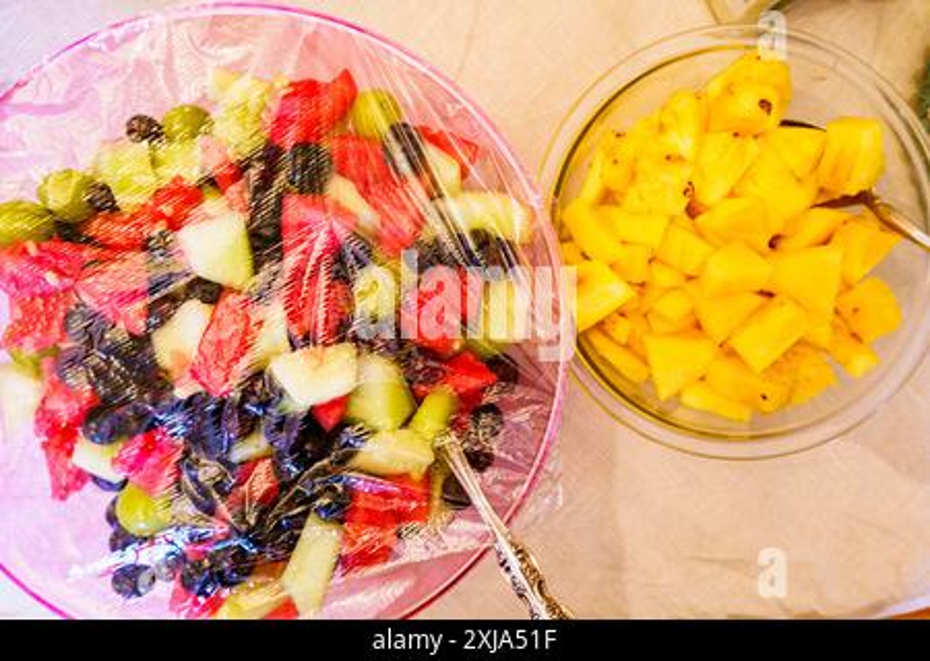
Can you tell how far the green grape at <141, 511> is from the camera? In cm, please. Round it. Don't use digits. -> sixty-five centimetres
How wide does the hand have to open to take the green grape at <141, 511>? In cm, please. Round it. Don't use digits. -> two centimetres
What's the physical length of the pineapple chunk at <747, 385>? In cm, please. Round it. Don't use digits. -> four centimetres
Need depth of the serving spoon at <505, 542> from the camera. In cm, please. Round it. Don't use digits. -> sixty-seven centimetres
